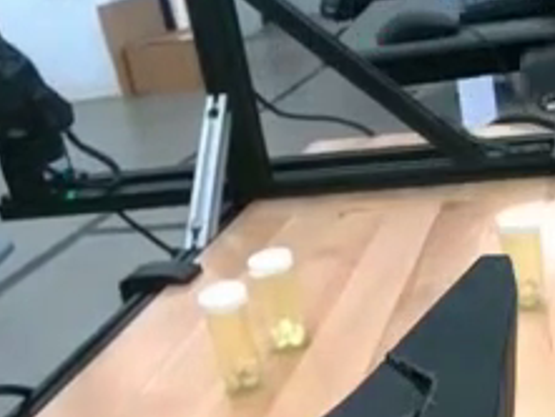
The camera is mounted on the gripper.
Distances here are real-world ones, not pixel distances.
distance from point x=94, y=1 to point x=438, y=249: 473.7 cm
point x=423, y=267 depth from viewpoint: 59.5 cm
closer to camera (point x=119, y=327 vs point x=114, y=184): point x=119, y=327
